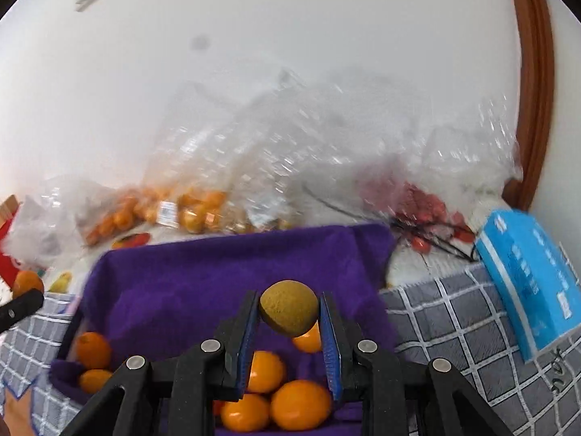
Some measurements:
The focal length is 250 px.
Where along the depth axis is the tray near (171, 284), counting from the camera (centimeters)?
Approximately 27.3 cm.

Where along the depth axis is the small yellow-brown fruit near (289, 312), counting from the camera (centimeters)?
Approximately 10.4 cm.

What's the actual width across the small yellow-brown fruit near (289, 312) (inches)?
My estimate is 1.0 in.

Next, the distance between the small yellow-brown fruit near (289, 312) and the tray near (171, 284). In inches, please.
Approximately 8.8 in.

